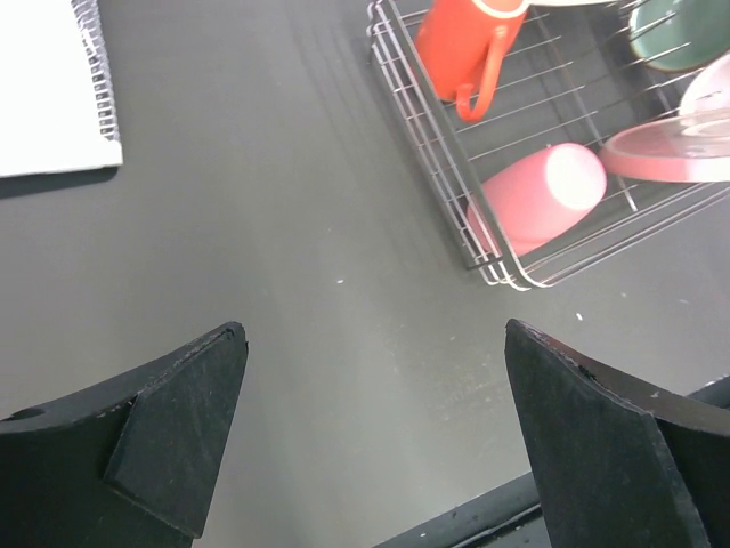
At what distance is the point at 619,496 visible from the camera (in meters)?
0.078

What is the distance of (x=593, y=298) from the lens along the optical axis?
1.529ft

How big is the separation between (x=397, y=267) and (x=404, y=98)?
0.175 meters

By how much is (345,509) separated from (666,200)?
475 mm

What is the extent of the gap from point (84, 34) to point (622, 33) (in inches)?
22.70

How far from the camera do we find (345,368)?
400 millimetres

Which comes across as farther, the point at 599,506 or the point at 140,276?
the point at 140,276

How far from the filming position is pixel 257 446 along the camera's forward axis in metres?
0.373

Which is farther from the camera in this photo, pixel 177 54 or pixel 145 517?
pixel 177 54

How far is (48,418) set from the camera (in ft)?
0.235

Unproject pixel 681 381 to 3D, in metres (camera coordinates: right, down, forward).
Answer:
(0.333, 0.115, 0.472)

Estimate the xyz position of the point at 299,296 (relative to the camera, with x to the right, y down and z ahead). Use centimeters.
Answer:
(-6.4, 1.9, 40.1)

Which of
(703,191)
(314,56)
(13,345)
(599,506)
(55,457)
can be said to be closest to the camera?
(55,457)

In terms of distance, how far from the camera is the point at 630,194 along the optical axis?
497 mm

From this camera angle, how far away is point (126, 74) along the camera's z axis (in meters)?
0.401

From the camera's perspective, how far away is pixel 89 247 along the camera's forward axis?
37.1 centimetres

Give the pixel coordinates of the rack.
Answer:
(438,137)

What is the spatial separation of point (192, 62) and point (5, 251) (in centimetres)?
23.0
